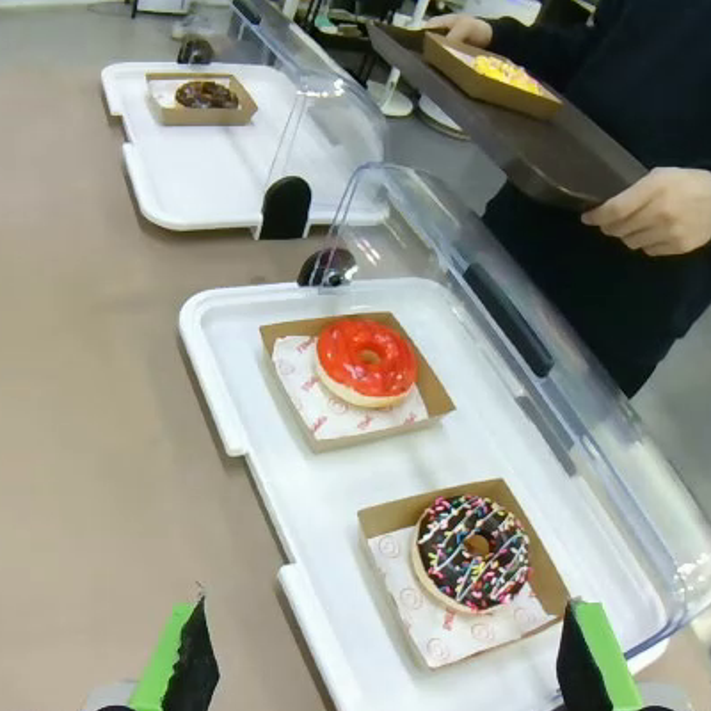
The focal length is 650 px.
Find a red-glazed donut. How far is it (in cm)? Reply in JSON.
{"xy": [365, 361], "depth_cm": 56.8}
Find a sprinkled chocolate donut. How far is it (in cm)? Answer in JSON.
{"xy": [471, 544], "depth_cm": 47.4}
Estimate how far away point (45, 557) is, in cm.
40.6
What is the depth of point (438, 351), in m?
0.643
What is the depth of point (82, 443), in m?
0.469
